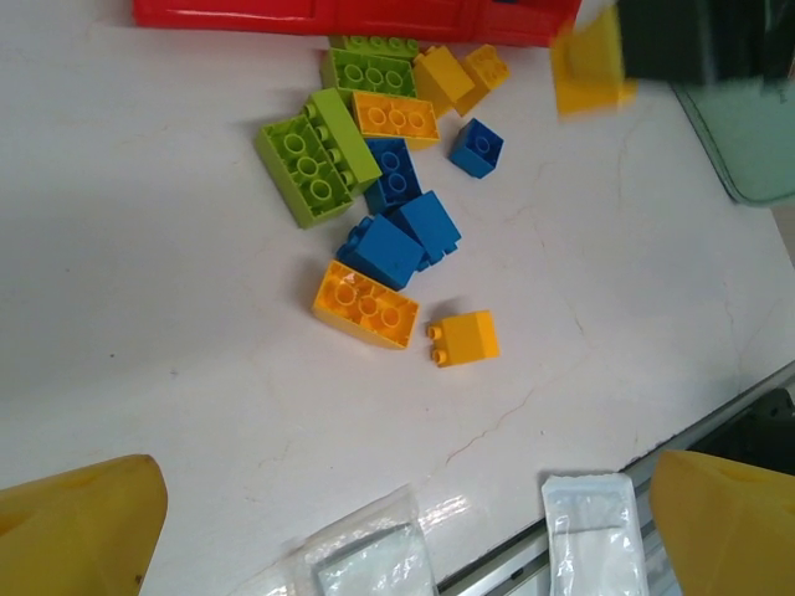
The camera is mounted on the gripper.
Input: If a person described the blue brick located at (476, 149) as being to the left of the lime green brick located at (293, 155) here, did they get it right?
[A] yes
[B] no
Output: [B] no
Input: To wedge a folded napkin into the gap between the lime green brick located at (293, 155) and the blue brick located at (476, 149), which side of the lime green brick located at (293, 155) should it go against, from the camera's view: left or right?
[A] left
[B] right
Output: [B] right
